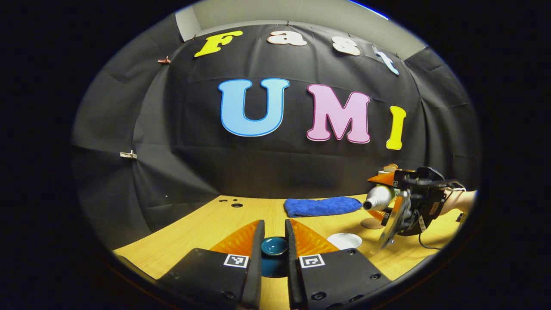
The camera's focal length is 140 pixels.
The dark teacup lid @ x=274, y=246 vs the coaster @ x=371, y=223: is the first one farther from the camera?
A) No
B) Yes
A
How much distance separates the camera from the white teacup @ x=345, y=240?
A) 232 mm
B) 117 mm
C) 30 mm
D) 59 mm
A
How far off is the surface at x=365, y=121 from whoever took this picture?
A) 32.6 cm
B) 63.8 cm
B
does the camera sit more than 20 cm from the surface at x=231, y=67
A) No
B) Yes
B
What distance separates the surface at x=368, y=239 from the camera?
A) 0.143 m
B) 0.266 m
B
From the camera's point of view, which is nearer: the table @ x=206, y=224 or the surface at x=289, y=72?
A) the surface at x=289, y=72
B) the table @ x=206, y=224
B
